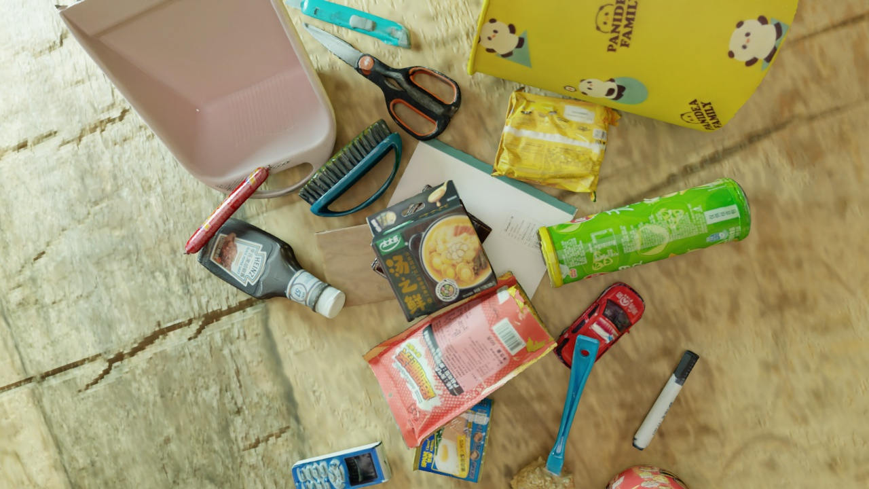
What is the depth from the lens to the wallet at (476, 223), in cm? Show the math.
Edge pixels: (431, 186), (372, 270)
Actual size across the view ≈ 12.2 cm
Apparent size = √((431 − 372)² + (270 − 186)²) = 103 px
Focal length ≈ 620 px
Distance = focal length × actual size ÷ apparent size = 620 × 12.2 ÷ 103 = 73.4 cm
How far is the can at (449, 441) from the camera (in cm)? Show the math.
Edge pixels: (486, 398), (468, 481)
Actual size across the view ≈ 10.3 cm
Apparent size = √((486 − 468)² + (481 − 398)²) = 85 px
Distance = focal length × actual size ÷ apparent size = 620 × 10.3 ÷ 85 = 75.1 cm
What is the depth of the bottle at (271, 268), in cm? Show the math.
Edge pixels: (212, 237), (339, 311)
Actual size across the view ≈ 18.4 cm
Apparent size = √((339 − 212)² + (311 − 237)²) = 147 px
Distance = focal length × actual size ÷ apparent size = 620 × 18.4 ÷ 147 = 77.6 cm
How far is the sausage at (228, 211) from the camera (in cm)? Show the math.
Edge pixels: (266, 167), (185, 253)
Actual size across the view ≈ 14.5 cm
Apparent size = √((266 − 185)² + (253 − 167)²) = 118 px
Distance = focal length × actual size ÷ apparent size = 620 × 14.5 ÷ 118 = 76.2 cm
